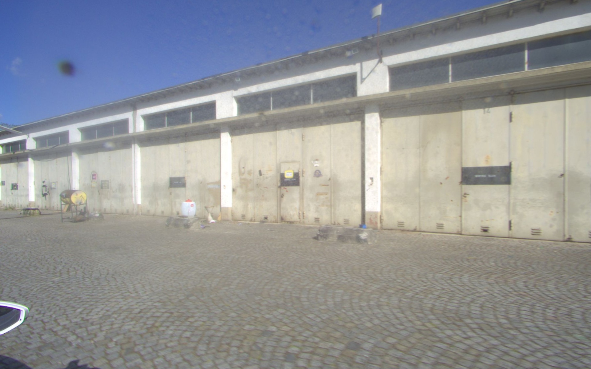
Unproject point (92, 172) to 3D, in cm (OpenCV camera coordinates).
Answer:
(-1177, -98, 1752)

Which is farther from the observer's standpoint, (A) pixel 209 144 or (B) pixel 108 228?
(A) pixel 209 144

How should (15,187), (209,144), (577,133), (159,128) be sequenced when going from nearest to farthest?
(577,133) < (209,144) < (159,128) < (15,187)

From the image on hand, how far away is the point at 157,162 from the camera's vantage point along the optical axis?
14610mm

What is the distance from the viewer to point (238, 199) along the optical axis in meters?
12.1

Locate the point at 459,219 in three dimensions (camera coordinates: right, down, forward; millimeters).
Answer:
(4475, 774, 8265)

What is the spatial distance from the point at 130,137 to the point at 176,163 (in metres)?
3.65

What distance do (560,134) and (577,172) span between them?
37.2 inches

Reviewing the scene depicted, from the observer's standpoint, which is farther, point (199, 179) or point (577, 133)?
point (199, 179)

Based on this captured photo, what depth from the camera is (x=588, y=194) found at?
697 centimetres

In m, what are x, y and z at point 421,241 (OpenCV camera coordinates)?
(3.21, 1.25, 7.71)

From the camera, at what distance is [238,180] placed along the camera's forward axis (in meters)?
12.1

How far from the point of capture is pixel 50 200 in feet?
66.3

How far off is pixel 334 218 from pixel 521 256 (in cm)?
519

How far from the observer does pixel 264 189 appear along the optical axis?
1147 centimetres

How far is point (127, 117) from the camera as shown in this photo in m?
15.7

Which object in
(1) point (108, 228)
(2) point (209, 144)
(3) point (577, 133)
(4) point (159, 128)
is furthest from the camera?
(4) point (159, 128)

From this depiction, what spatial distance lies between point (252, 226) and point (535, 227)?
8034mm

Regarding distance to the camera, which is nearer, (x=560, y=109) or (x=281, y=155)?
(x=560, y=109)

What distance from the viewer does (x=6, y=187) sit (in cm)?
2391

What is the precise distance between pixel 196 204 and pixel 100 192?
32.0ft

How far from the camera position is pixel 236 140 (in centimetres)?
1213

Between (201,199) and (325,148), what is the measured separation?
6158mm
